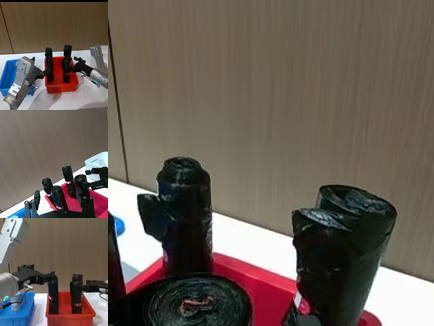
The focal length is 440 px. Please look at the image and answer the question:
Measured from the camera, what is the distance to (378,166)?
454 mm

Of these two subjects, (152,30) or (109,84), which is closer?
(152,30)

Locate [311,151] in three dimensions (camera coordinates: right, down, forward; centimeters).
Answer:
(4.1, -1.1, 48.4)

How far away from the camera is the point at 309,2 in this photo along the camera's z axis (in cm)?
43.1

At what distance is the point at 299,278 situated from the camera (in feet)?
0.93

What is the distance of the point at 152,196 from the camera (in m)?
0.31

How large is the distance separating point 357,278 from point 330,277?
1.5cm

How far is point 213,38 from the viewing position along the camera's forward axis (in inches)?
19.38

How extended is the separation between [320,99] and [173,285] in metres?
0.31

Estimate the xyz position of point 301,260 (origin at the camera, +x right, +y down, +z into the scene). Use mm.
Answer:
(18, 61, 276)

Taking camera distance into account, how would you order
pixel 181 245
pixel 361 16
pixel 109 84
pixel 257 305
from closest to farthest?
pixel 181 245, pixel 257 305, pixel 361 16, pixel 109 84

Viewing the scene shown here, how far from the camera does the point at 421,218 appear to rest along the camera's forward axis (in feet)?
1.48

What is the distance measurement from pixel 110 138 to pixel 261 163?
25.3cm

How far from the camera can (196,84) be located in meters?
0.52

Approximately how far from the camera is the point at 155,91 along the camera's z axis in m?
0.56

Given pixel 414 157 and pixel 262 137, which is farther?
pixel 262 137

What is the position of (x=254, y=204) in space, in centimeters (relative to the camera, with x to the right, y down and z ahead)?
(-2.2, 5.1, 54.5)

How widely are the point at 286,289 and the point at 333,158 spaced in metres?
0.18

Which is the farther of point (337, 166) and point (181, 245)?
point (337, 166)

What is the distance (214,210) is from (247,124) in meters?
0.14

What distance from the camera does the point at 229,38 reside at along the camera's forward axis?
0.48 meters

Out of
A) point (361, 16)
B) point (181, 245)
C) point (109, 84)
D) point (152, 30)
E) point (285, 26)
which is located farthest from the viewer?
point (109, 84)

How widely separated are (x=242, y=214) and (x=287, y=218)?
6.3cm
